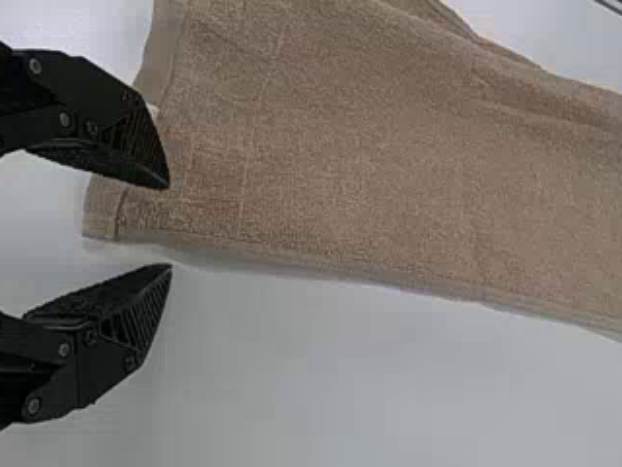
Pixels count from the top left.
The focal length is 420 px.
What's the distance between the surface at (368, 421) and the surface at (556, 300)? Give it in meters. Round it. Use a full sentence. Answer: A straight line from the surface at (368, 421) to the surface at (556, 300) would be 0.15 metres long.
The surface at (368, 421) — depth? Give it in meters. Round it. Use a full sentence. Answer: The z-distance from the camera to the surface at (368, 421) is 0.20 metres.
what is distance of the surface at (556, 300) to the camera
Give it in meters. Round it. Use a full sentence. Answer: The distance from the camera to the surface at (556, 300) is 0.26 metres.
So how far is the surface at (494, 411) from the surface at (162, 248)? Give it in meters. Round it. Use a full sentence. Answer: The vector from the surface at (494, 411) to the surface at (162, 248) has a length of 0.19 metres.
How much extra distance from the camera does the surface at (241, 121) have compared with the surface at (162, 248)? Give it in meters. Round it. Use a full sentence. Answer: Depth-wise, the surface at (241, 121) exceeds the surface at (162, 248) by 0.04 metres.
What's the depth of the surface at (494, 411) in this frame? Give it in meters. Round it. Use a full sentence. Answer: The z-distance from the camera to the surface at (494, 411) is 0.22 metres.
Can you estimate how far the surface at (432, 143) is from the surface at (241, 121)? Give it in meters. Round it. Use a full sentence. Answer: The distance from the surface at (241, 121) to the surface at (432, 143) is 0.13 metres.
